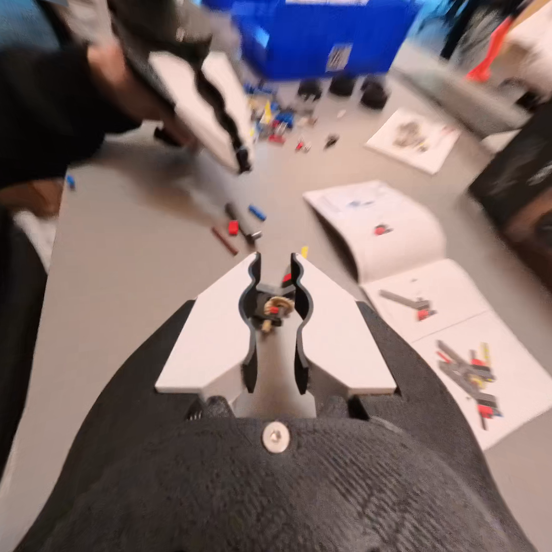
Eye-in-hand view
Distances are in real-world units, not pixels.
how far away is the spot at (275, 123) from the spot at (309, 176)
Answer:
11.8cm
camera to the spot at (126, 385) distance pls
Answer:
6.3cm
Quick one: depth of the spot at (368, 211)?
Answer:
24.2cm
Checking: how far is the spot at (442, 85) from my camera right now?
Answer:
47.9cm
